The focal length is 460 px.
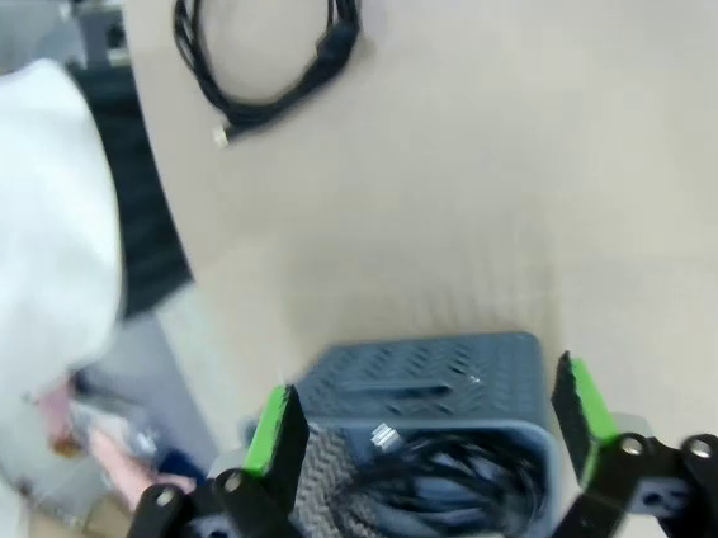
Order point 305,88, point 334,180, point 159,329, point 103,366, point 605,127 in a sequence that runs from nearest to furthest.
point 605,127 < point 305,88 < point 334,180 < point 159,329 < point 103,366

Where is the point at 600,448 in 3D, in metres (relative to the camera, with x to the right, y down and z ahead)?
(0.057, 0.042, 0.092)

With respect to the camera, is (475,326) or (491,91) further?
(475,326)

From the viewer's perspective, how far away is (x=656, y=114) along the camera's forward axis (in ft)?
0.852

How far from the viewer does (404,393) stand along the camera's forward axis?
1.002 ft

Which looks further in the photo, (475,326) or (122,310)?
(122,310)

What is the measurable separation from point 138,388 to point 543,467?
2.286 meters

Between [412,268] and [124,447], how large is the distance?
90.99 inches

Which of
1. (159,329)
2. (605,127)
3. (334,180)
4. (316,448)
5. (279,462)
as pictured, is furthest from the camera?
(159,329)

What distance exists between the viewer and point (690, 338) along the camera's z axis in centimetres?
29.9

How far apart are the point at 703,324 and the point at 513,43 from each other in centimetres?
25.9

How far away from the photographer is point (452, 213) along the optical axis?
0.339 m

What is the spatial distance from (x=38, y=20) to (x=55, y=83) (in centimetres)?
185.7

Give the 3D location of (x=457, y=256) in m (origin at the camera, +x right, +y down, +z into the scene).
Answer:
(0.076, -0.009, 0.349)

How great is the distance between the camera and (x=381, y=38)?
31.0cm

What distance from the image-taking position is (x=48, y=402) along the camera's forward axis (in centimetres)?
221.5

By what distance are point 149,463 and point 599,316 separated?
2475mm

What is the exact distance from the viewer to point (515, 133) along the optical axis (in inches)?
11.88

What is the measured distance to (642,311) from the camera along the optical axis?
0.309 meters

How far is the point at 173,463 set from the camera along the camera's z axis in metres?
2.239

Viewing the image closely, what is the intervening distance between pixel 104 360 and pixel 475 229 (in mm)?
2434

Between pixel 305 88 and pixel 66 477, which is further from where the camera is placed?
pixel 66 477

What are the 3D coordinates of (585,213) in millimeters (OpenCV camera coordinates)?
(162, -40, 302)
